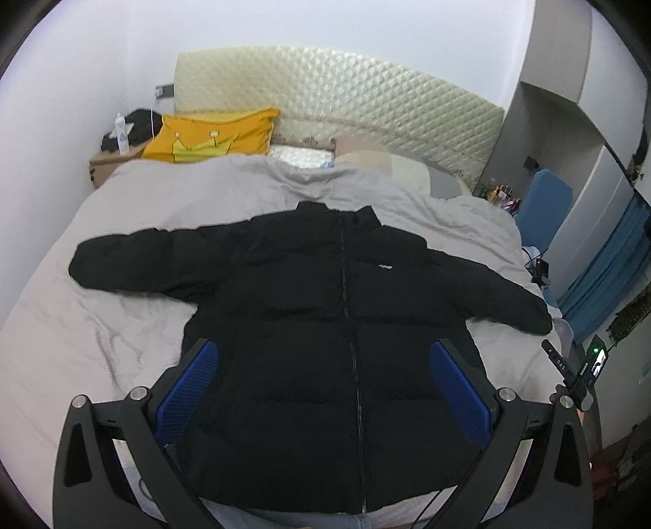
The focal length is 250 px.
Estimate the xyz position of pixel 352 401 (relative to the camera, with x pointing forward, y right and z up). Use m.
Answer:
(0.316, 0.041, -0.188)

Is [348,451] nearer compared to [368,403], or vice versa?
[348,451]

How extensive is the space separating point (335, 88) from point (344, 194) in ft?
1.969

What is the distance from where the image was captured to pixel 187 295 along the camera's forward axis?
42.2 cm

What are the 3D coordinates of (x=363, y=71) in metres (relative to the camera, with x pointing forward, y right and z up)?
(0.858, 0.181, 0.878)

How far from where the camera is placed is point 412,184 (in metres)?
0.881

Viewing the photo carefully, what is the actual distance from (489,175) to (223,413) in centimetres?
156.9

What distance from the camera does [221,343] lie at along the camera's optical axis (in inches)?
14.39

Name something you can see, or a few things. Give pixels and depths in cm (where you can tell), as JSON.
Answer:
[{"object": "puffy black jacket", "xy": [346, 325], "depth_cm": 43.1}, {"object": "wrinkled grey bedspread", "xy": [101, 325]}]

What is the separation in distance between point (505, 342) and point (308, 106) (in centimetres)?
118.2

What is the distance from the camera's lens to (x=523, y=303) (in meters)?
0.514

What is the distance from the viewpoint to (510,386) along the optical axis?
402mm

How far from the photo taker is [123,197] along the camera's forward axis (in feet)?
2.050

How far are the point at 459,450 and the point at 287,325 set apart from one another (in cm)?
35.8

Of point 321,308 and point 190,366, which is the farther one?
point 321,308

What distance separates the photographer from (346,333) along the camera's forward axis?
1.357ft

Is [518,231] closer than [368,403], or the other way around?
[368,403]

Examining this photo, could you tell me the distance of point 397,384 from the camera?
345mm
